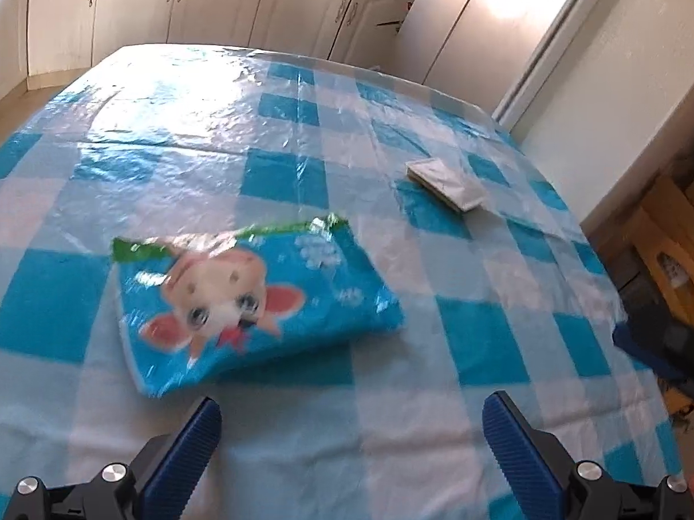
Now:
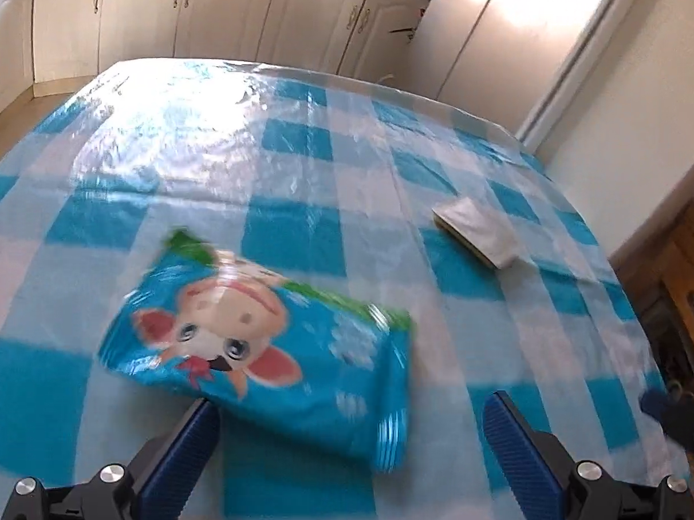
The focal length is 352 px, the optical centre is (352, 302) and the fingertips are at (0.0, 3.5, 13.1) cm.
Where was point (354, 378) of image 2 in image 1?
[341, 277]
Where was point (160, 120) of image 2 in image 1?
[169, 91]
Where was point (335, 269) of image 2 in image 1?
[320, 203]
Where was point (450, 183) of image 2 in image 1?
[425, 149]
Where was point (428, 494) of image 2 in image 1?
[402, 378]
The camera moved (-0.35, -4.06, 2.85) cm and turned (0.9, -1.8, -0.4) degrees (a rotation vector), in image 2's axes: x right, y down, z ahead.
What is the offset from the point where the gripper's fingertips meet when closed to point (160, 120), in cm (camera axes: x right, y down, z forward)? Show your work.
In image 1: (169, 91)
Lens distortion: too large to triangulate
Estimated depth ≈ 21.6 cm
Right of the camera ≈ -14.8 cm
Down from the camera ≈ -14.1 cm
Offset = (right, down, depth) − fingertips = (-14.8, -14.1, 21.6) − (0.0, 3.5, 13.1) = (-14.8, -17.6, 8.5) cm
Is that point where the fingertips would close? no
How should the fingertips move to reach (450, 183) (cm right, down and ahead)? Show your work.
In image 1: (425, 149)
Lens distortion: too large to triangulate
Estimated depth ≈ 28.9 cm
Right of the camera ≈ 8.7 cm
Down from the camera ≈ -10.5 cm
Offset = (right, down, depth) − fingertips = (8.7, -10.5, 28.9) − (0.0, 3.5, 13.1) = (8.7, -14.0, 15.8) cm
Is that point where the fingertips would close? no
